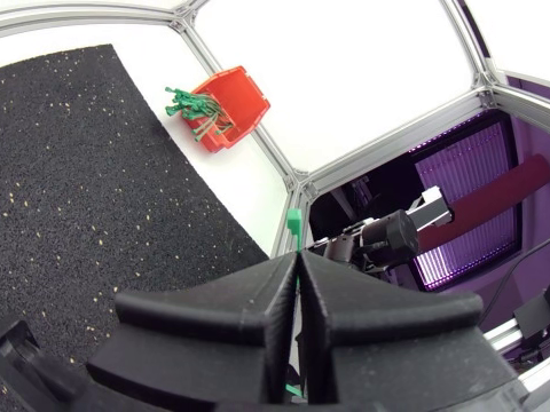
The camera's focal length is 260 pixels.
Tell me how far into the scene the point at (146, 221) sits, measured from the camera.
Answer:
The camera is 34 cm from the point at (146, 221).
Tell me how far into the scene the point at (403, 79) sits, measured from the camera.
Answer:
The camera is 64 cm from the point at (403, 79).
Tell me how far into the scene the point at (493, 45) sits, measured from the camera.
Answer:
The camera is 42 cm from the point at (493, 45).
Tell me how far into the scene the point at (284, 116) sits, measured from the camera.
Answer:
The camera is 78 cm from the point at (284, 116).
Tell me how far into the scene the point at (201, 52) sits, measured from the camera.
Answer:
The camera is 68 cm from the point at (201, 52).
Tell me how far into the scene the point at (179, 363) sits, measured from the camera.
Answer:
The camera is 3 cm from the point at (179, 363).
